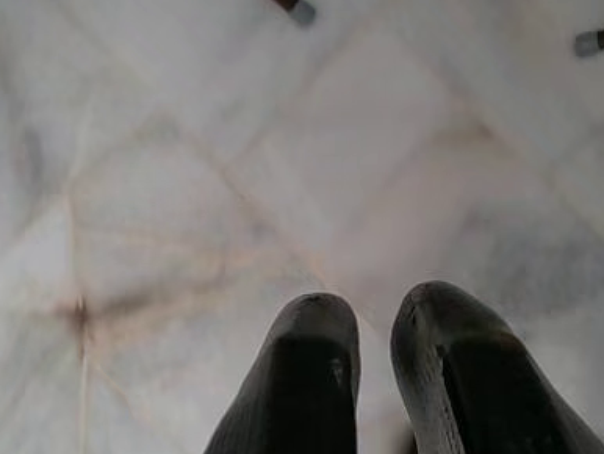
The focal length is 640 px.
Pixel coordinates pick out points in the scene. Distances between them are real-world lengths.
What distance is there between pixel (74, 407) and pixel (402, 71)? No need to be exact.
52 centimetres.
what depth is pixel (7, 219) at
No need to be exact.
74 centimetres.
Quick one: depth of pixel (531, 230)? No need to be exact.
68 centimetres.
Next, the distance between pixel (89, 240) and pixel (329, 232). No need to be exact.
27 centimetres.
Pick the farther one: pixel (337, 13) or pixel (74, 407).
Pixel (337, 13).
